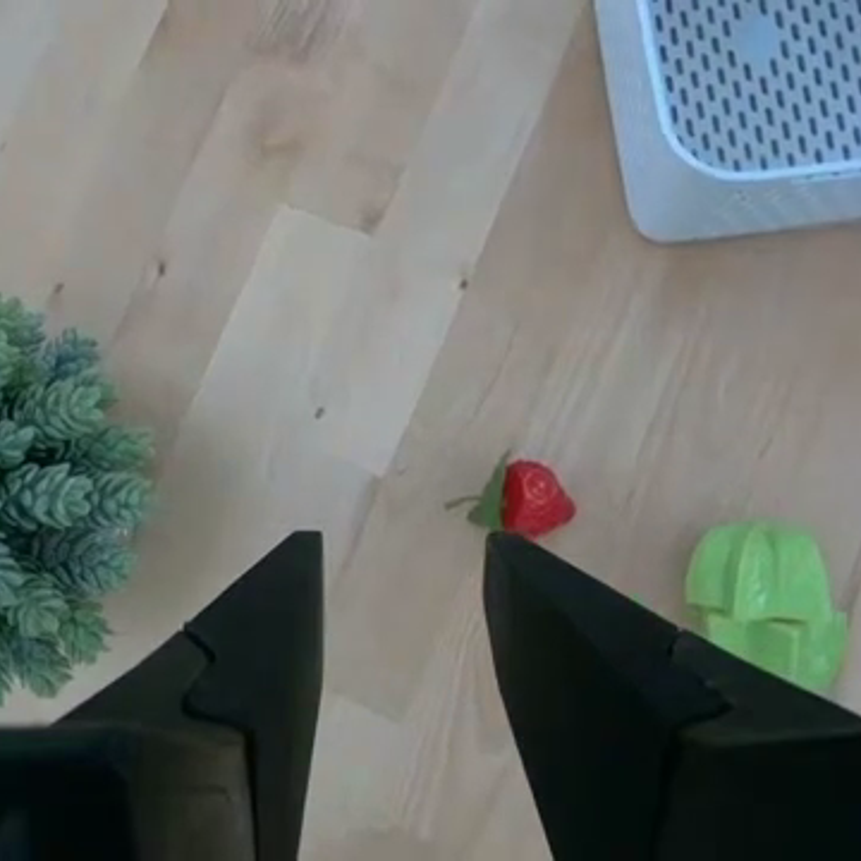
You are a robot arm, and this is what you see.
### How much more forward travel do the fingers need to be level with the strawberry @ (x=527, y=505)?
~17.7 centimetres.

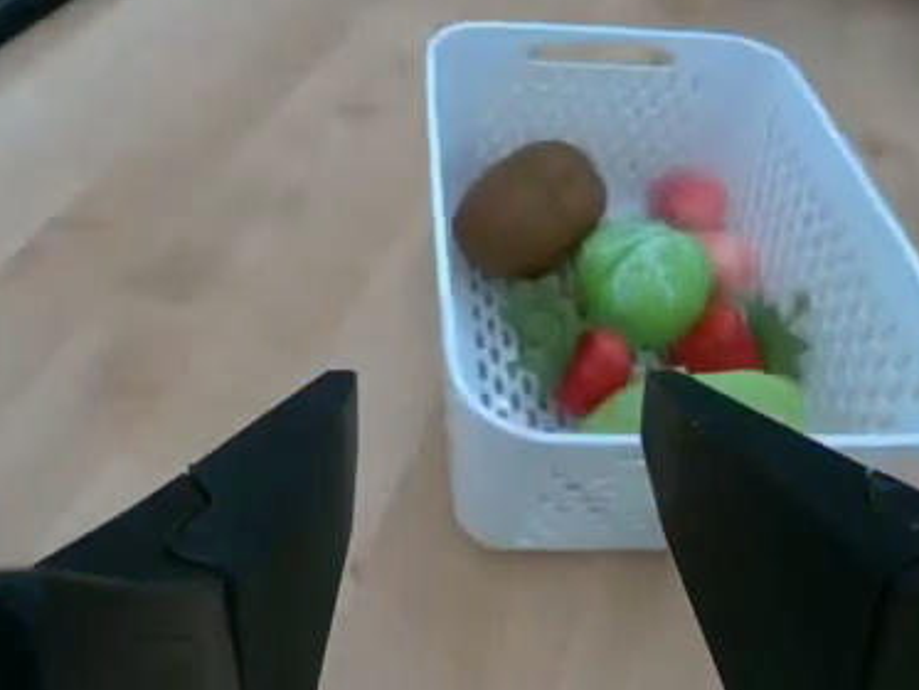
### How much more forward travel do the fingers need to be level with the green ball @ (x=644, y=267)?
~17.8 centimetres.

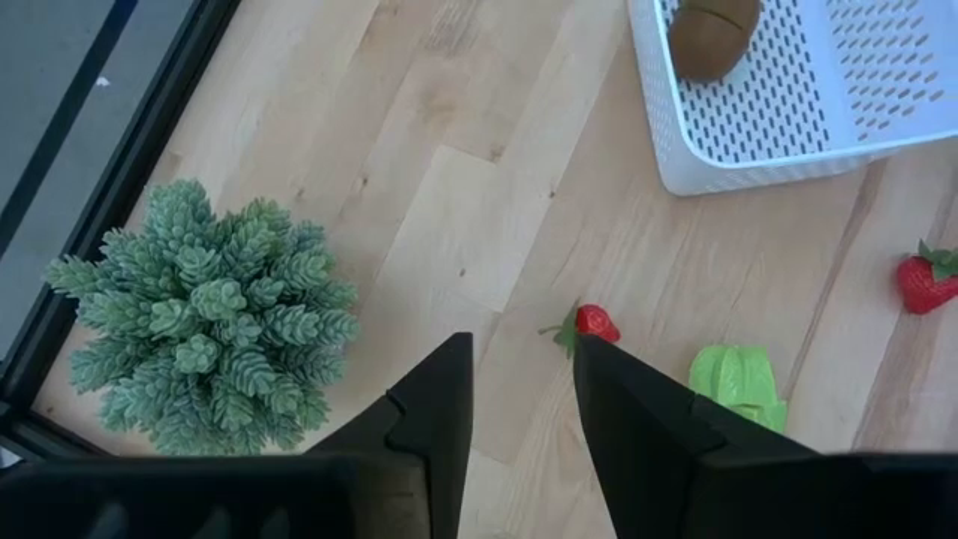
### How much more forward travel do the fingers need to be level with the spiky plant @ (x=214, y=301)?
~10.0 centimetres.

